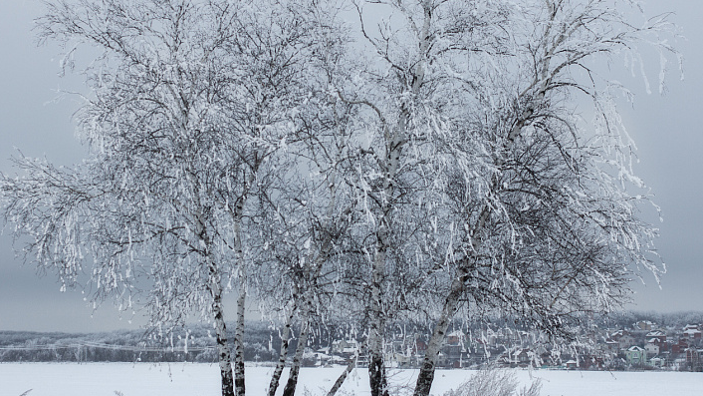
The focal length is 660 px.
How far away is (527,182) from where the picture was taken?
10.3 m

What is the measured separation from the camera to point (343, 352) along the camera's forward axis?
10.7m

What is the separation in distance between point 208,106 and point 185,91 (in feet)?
3.30

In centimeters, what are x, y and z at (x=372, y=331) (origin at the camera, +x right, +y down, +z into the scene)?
(34, 209, 1030)

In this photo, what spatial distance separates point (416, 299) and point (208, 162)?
4057mm

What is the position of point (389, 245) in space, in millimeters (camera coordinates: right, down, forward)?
(612, 764, 10530)

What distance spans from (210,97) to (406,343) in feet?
17.3

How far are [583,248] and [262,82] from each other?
19.5 feet

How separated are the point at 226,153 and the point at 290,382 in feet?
13.6

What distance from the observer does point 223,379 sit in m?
11.3

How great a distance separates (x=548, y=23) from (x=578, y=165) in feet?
7.80

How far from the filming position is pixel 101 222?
421 inches

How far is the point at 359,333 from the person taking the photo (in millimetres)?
10468

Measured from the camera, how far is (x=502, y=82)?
10971mm

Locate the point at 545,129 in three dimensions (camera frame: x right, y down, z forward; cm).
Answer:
(311, -110, 1067)

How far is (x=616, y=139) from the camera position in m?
10.2

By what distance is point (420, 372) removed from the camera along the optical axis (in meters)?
11.4

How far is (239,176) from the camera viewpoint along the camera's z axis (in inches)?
439
